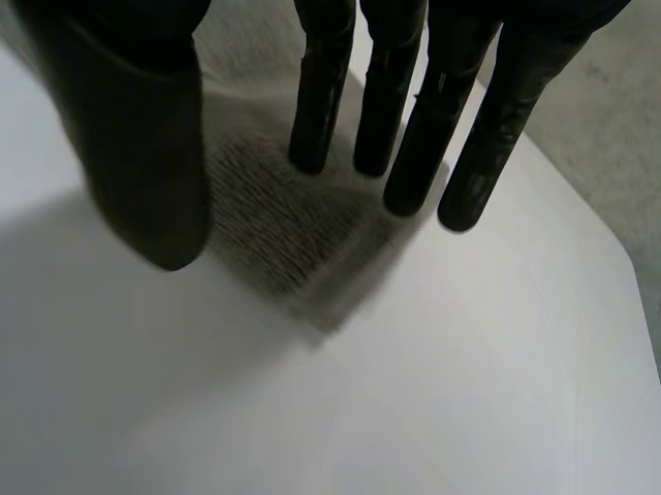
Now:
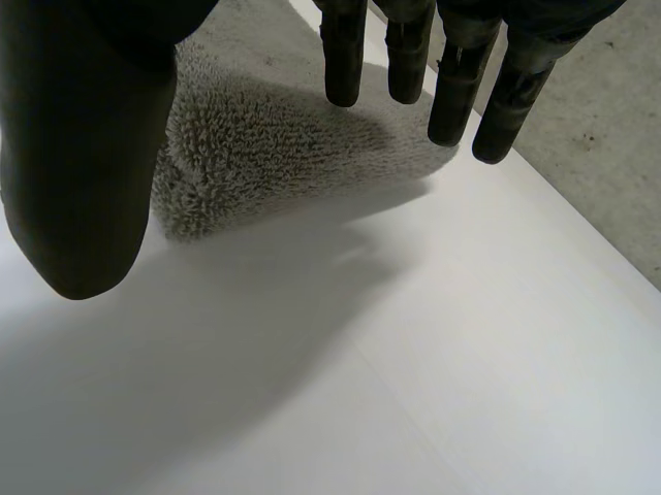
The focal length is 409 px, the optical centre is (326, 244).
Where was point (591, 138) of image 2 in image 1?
out of view
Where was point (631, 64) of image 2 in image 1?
out of view
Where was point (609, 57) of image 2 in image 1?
out of view
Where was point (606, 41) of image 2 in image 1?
out of view
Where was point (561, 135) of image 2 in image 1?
out of view
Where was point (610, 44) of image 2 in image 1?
out of view
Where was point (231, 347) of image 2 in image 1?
out of view
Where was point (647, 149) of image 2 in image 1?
out of view
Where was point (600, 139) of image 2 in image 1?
out of view
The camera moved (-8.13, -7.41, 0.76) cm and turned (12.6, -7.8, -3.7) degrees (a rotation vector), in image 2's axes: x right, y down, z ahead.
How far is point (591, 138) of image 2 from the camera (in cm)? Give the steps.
Same point in image 1: out of view, so can't triangulate
Depth: about 55.2 cm
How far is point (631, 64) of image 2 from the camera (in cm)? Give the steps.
Same point in image 1: out of view, so can't triangulate
Depth: about 50.8 cm
